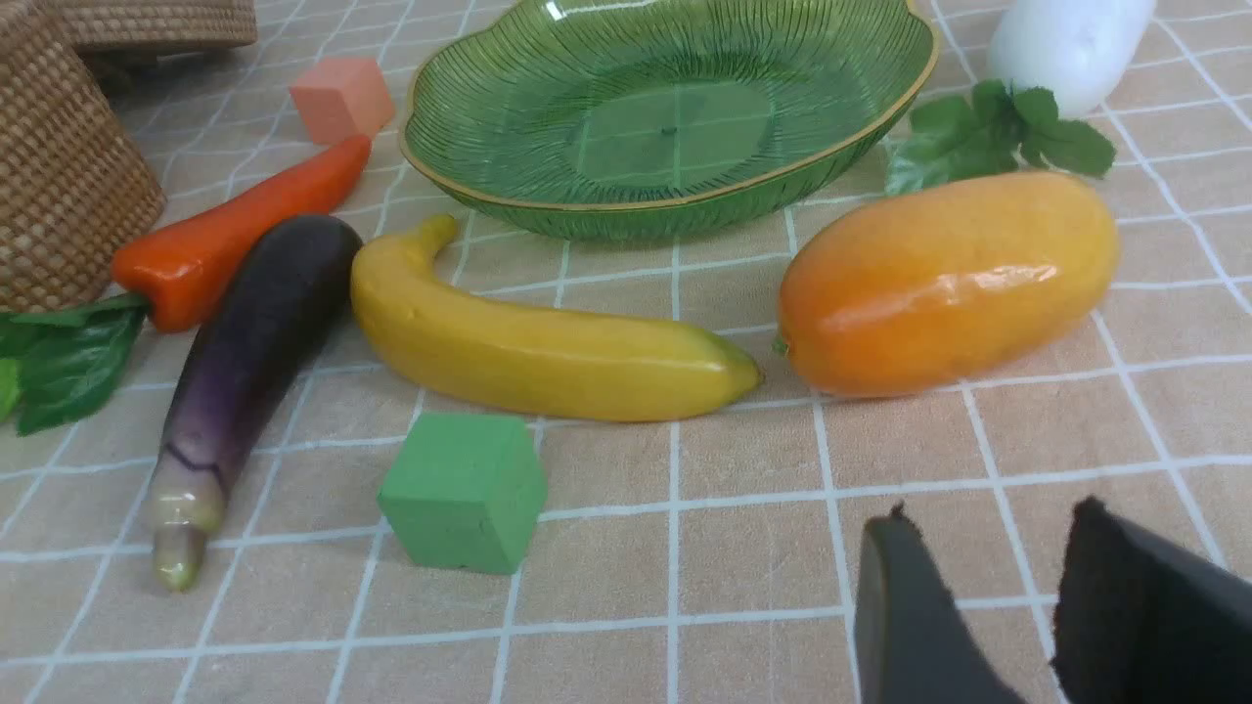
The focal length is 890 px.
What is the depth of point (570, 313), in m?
0.308
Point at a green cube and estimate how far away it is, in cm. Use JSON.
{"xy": [463, 495], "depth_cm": 25.0}
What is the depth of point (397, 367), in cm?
33.0
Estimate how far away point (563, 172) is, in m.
0.438
